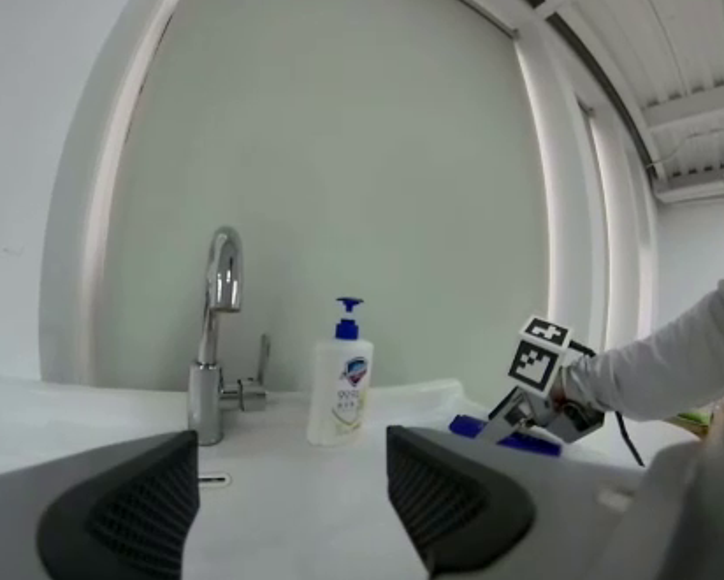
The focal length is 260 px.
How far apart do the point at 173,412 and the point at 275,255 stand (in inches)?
13.53

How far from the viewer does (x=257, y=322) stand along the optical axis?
0.488 meters

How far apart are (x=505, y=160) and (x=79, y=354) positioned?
1.342m

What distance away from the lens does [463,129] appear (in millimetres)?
816

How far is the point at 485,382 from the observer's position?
0.833 m

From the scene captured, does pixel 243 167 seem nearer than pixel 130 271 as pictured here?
No

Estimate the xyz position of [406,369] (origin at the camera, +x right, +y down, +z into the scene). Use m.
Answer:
(0.117, 0.199, 0.667)

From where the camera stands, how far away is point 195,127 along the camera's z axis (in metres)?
0.431

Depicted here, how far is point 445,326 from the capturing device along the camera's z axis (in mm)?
734

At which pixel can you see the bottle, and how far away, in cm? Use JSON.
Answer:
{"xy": [341, 391], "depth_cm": 31.9}

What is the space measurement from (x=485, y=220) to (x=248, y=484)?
2.964 feet

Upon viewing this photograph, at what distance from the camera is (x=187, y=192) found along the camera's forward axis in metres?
0.424

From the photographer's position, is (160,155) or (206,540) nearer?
(206,540)

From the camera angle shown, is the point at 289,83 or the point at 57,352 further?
the point at 289,83

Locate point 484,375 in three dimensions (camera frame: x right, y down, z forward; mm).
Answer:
(397, 263, 827)

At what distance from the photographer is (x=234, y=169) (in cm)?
47.1

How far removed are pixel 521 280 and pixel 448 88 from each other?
69.2cm

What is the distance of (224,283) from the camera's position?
0.171 metres
